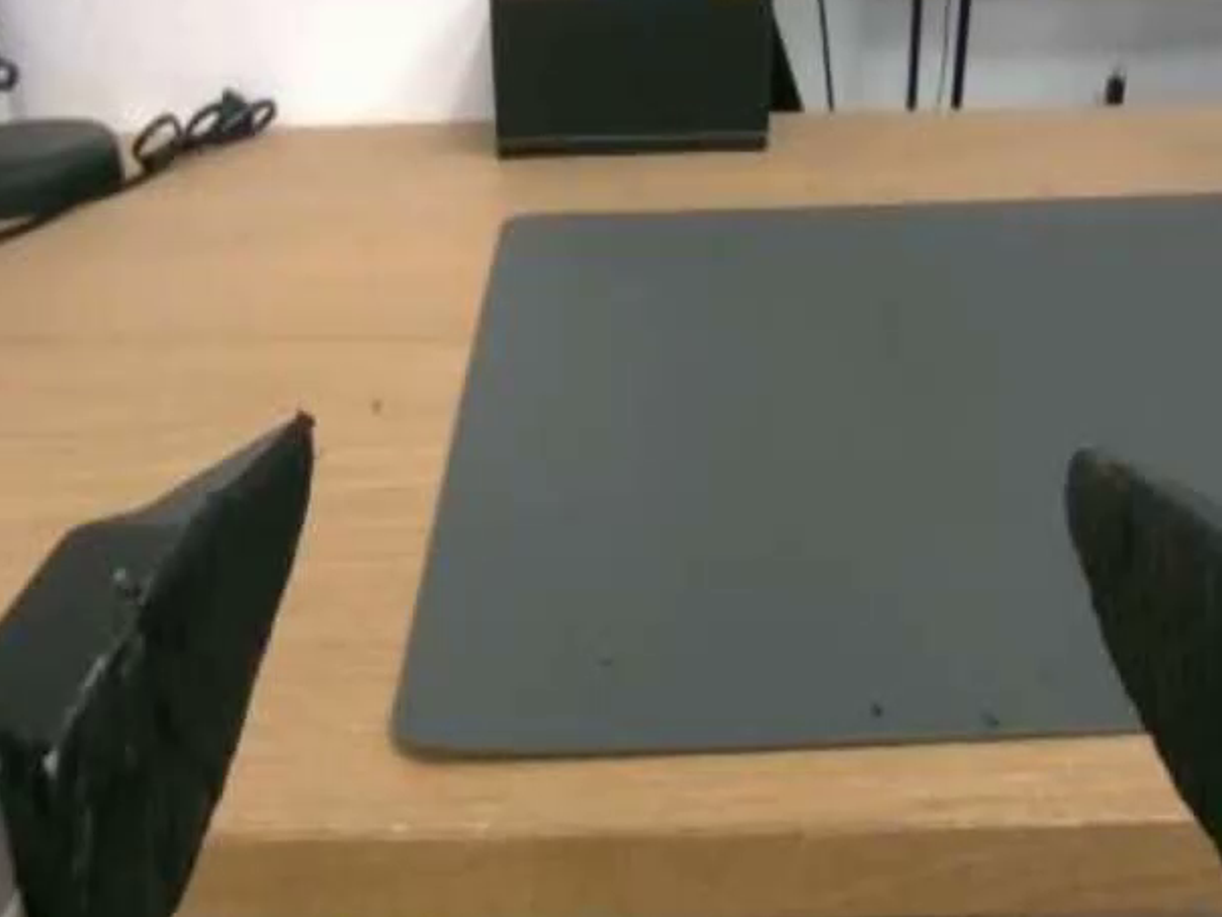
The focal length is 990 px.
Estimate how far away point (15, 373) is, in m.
0.452
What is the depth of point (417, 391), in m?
0.418
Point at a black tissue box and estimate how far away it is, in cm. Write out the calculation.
Position in the image: (607, 57)
Endpoints: (493, 60), (770, 55)
Apparent size = sqrt((770 - 493)**2 + (60 - 55)**2) = 277 px
Actual size ~ 19.8 cm
Distance = focal length * actual size / apparent size = 990 * 19.8 / 277 = 70.8 cm
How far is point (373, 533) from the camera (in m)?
0.336
